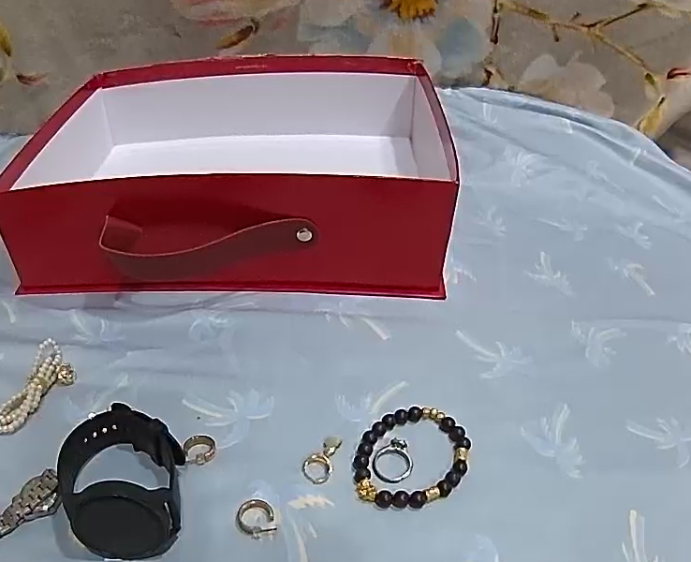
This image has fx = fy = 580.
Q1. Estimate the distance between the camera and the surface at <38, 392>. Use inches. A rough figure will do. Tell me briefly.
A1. 12 inches, roughly.

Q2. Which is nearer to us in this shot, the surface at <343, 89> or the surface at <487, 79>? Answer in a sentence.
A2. Pretty sure it's the surface at <343, 89>.

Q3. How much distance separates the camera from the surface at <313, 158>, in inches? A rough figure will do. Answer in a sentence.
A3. The depth is 22 inches.

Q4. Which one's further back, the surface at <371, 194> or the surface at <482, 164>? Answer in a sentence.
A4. I think the surface at <482, 164>.

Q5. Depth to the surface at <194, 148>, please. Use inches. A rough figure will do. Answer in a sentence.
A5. It's about 23 inches away.

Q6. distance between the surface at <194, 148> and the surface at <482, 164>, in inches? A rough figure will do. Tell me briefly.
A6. 11 inches

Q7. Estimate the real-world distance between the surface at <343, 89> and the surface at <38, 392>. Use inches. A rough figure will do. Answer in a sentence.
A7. It comes to 16 inches.

